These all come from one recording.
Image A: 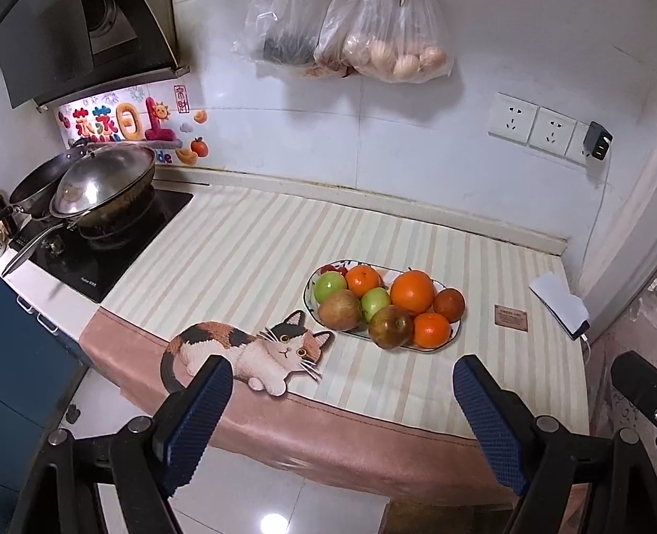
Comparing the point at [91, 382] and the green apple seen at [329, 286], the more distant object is the point at [91, 382].
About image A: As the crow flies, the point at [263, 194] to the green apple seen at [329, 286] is 41.2 centimetres.
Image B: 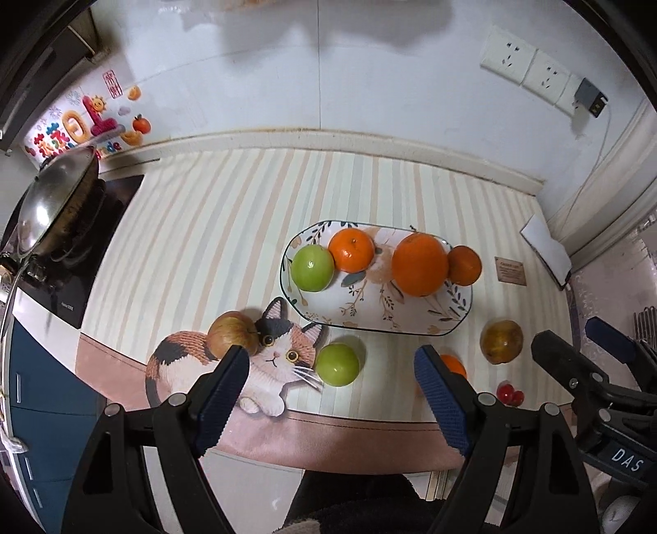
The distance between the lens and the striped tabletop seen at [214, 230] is 40.5 centimetres.
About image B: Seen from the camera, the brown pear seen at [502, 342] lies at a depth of 28.0 centimetres.
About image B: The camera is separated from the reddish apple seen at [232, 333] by 27.5 centimetres.
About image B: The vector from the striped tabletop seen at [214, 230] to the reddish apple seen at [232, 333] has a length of 21.8 centimetres.
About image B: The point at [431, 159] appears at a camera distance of 46.3 centimetres.
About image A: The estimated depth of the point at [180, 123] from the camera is 76.1 centimetres.
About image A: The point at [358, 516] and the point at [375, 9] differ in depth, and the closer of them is the point at [375, 9].
